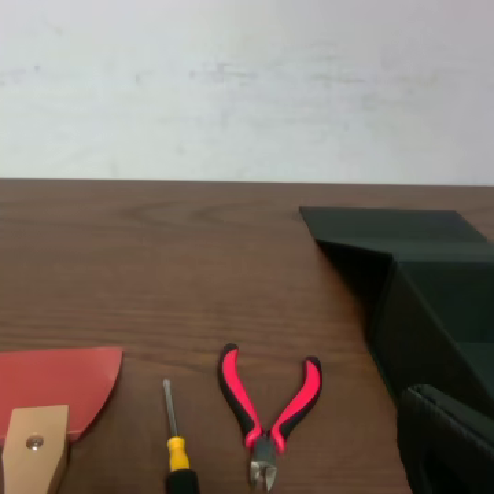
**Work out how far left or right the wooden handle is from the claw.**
8.5 centimetres to the left

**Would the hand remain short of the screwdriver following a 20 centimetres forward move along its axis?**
no

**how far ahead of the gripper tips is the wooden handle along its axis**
10.8 centimetres

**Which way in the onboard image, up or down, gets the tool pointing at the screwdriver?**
down

